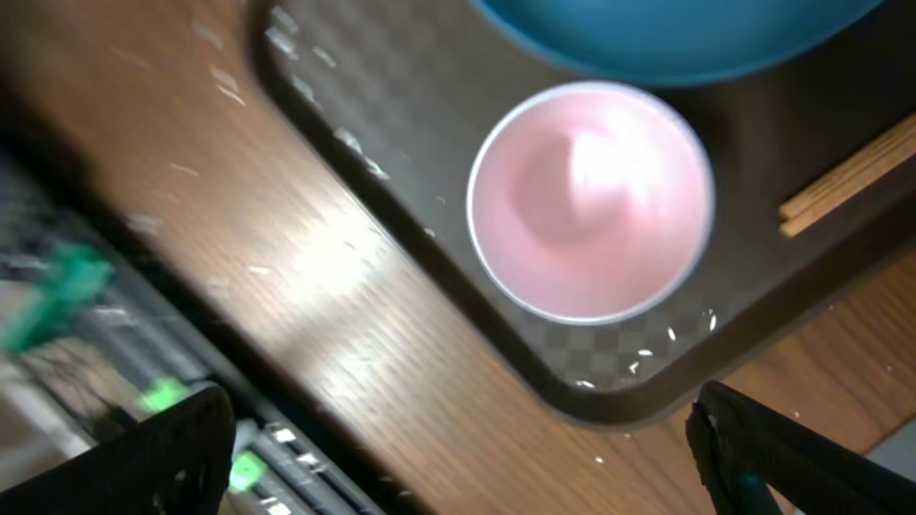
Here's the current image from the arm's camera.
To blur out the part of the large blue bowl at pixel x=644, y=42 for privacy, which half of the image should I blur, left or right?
right

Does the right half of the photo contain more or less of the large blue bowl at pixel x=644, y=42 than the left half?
more

